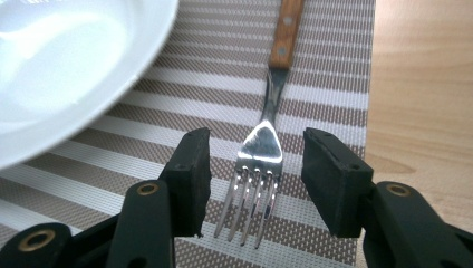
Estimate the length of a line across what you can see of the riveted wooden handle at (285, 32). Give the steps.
Real span ≈ 1.3 cm
Edges: (276, 31), (296, 35)
Apparent span = sqrt((296 - 276)^2 + (35 - 31)^2) = 20 px
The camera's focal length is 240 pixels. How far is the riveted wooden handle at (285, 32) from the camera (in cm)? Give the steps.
Depth = focal length * real span / apparent span = 240 * 1.3 / 20 = 15.6 cm
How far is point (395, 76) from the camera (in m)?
0.14
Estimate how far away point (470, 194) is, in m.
0.11
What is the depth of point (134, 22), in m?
0.18
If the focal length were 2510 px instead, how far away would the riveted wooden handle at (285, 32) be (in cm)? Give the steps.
Depth = focal length * real span / apparent span = 2510 * 1.3 / 20 = 163.2 cm
